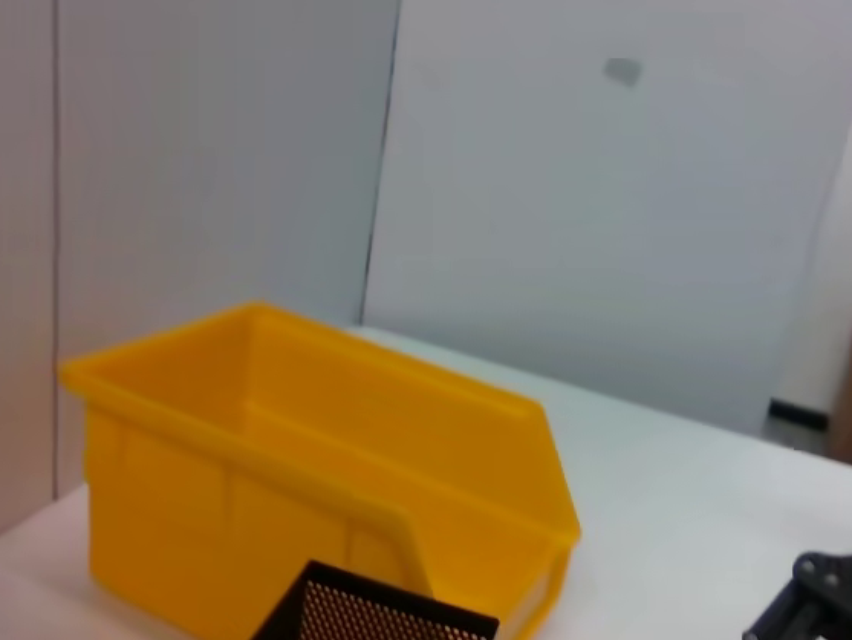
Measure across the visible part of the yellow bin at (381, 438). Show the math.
Actual span ≈ 24.1 cm
Opposite edges: (88, 422), (558, 591)
Apparent span = √((558 − 88)² + (591 − 422)²) = 499 px
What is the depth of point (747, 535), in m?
0.629
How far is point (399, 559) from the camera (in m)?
0.362
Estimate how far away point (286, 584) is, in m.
0.403
